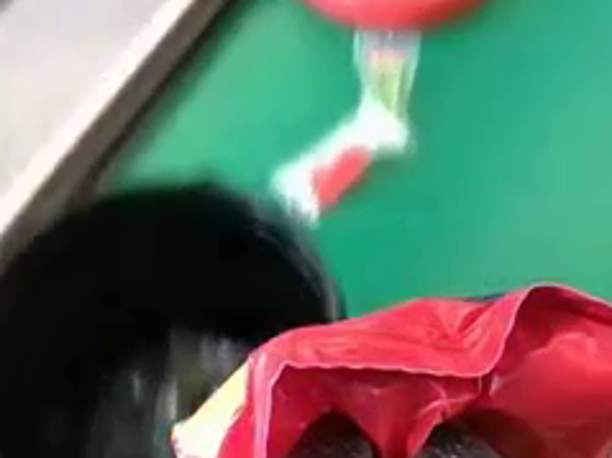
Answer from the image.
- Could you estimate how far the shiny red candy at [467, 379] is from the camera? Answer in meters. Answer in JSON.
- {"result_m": 0.096}
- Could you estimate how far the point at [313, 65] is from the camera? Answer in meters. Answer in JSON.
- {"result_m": 0.532}
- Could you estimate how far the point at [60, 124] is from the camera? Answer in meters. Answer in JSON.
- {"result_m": 1.616}
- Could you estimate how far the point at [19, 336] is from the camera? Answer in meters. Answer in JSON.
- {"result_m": 0.344}
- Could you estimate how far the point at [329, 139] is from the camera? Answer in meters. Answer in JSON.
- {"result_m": 0.490}
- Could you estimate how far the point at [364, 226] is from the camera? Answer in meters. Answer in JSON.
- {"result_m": 0.464}
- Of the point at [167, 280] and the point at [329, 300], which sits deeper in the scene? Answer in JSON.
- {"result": "point at [167, 280]"}
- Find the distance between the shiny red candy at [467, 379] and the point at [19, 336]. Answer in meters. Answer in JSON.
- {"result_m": 0.286}
